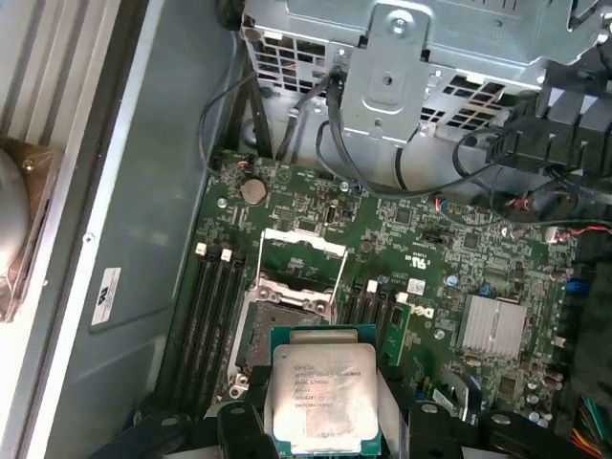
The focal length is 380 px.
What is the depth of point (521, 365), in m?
0.298
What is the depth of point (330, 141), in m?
0.328
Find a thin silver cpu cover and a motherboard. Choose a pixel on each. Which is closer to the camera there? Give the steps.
Thin silver cpu cover: pixel (323, 382), depth ≈ 15.5 cm
Motherboard: pixel (294, 248), depth ≈ 30.8 cm
Depths: 15.5 < 30.8
Closer to the camera: thin silver cpu cover
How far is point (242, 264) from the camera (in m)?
0.305
